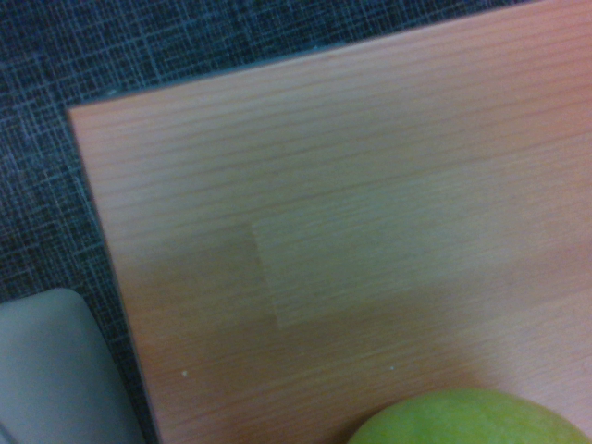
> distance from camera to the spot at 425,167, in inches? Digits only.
6
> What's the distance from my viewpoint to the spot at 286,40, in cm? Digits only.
59
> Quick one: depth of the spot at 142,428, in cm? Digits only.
61
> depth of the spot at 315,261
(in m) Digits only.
0.15
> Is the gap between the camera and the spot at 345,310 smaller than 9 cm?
nope
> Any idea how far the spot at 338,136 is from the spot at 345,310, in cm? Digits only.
5
